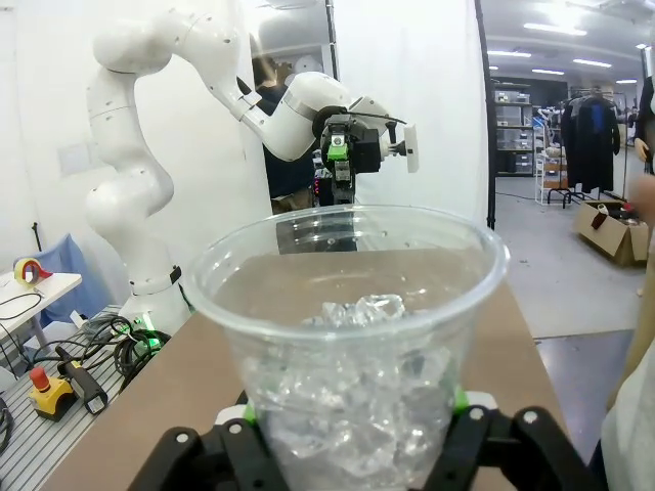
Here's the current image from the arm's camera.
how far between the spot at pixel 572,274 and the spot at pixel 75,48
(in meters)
Roughly 3.76 metres in a straight line.

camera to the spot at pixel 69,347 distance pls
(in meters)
Looks like 0.78 metres.

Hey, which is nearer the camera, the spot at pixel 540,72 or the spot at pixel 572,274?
The spot at pixel 572,274 is closer to the camera.

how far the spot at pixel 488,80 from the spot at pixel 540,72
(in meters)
Best guess: 3.42 metres.

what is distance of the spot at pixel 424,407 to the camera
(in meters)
That's 0.10 metres.

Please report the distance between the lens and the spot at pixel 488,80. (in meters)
Roughly 1.93 metres from the viewpoint.

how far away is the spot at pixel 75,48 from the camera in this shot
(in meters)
1.70 metres from the camera.

